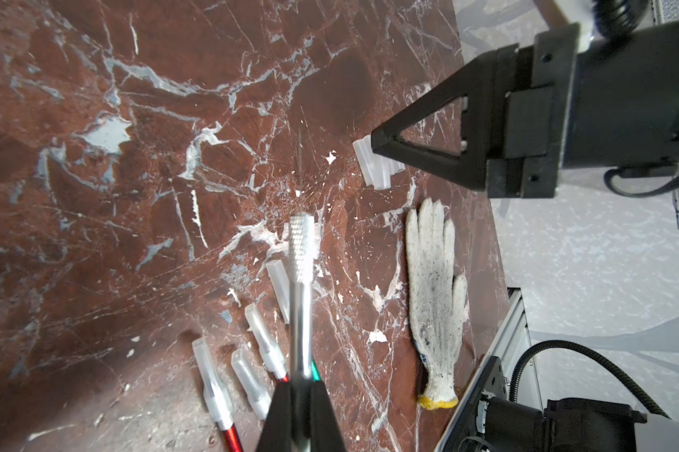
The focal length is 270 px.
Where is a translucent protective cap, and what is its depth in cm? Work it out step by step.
Pixel: (214, 389)
Opposite edges: (195, 340), (228, 428)
Size in pixels = √((228 − 195)² + (428 − 340)²) = 94 px
Actual size ≈ 4.9 cm
Depth = focal length × actual size / size in pixels = 270 × 4.9 / 94 = 14.1 cm
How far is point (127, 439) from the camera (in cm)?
12.6
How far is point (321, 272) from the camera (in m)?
0.214
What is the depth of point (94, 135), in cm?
12.8
